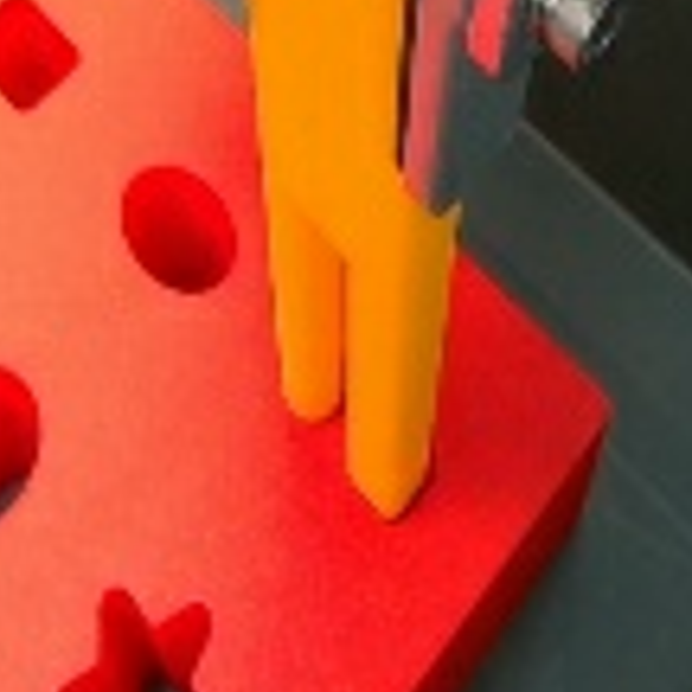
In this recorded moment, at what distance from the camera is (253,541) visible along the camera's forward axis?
237 mm

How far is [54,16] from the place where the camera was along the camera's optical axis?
302 millimetres

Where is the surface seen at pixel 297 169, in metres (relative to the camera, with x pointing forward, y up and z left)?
(0.179, 0.024, 0.009)

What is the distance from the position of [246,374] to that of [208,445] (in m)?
0.02

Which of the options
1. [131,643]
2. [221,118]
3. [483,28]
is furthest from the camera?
[221,118]

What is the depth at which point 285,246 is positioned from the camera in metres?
0.20

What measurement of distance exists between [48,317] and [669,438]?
178mm

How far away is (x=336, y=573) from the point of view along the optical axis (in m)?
0.23

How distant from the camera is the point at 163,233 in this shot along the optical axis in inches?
11.63

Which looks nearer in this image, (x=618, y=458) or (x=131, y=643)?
(x=131, y=643)

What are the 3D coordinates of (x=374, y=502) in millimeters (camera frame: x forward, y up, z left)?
(235, -27, -6)

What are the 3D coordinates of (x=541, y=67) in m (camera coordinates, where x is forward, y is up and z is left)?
(0.328, 0.069, -0.064)

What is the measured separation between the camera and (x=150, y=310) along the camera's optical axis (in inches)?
10.27

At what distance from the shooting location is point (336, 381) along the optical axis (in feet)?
0.78

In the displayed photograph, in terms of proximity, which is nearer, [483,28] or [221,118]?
[483,28]

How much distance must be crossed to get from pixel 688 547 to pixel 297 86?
176 millimetres

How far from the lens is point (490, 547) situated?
9.28 inches

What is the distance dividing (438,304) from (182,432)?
0.09 meters

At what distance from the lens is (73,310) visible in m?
0.26

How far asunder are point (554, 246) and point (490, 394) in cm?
8.7

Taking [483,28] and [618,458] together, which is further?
[618,458]

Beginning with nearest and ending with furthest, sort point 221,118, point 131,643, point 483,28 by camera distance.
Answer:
point 483,28
point 131,643
point 221,118

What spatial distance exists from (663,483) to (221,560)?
133 millimetres
